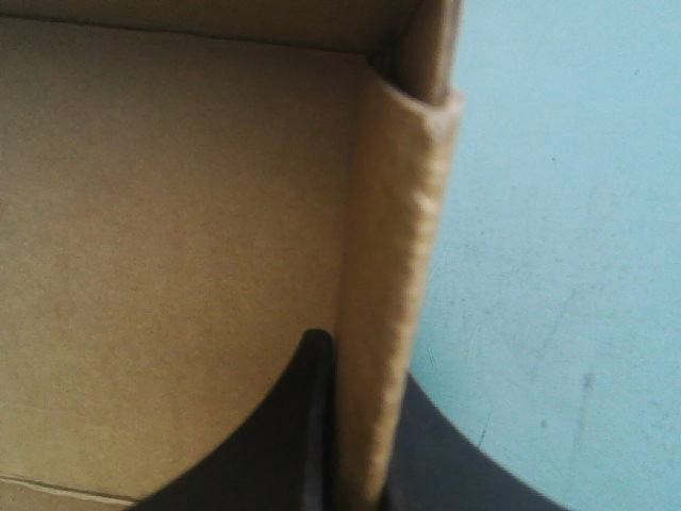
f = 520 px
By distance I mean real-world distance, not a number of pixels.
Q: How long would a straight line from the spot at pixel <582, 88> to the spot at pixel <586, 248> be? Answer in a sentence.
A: The distance separating the spot at pixel <582, 88> and the spot at pixel <586, 248> is roughly 115 mm.
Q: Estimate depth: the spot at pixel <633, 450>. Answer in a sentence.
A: The range from the camera to the spot at pixel <633, 450> is 315 mm.
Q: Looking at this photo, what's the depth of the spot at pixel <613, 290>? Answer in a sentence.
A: The estimated depth of the spot at pixel <613, 290> from the camera is 338 mm.
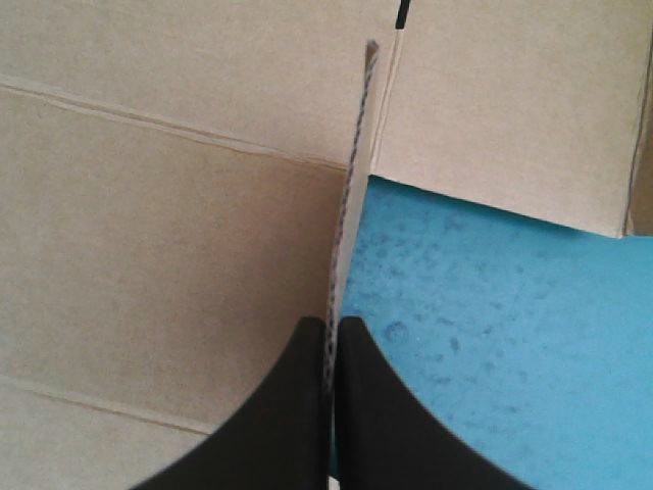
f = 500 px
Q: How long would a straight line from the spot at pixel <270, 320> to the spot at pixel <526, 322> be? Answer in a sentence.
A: The distance separating the spot at pixel <270, 320> and the spot at pixel <526, 322> is roughly 103 mm.
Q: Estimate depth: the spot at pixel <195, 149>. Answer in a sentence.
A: The range from the camera to the spot at pixel <195, 149> is 196 mm.
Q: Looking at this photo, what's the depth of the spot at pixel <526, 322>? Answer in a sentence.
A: The estimated depth of the spot at pixel <526, 322> from the camera is 204 mm.
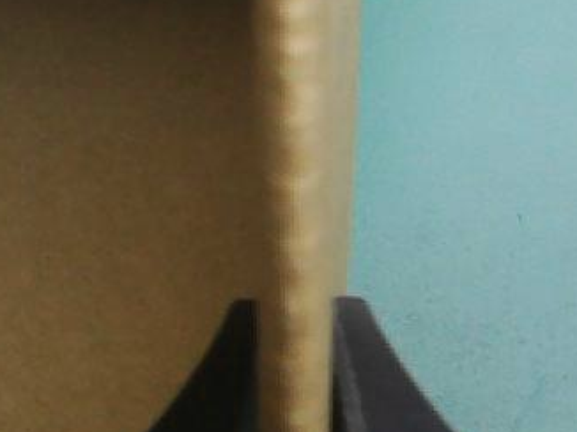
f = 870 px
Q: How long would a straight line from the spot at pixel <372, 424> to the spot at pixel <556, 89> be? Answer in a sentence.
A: The distance separating the spot at pixel <372, 424> and the spot at pixel <556, 89> is roughly 470 mm.
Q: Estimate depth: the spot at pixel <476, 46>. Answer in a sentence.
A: The range from the camera to the spot at pixel <476, 46> is 542 mm.
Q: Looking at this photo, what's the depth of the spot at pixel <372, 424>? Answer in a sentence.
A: The estimated depth of the spot at pixel <372, 424> from the camera is 89 mm.
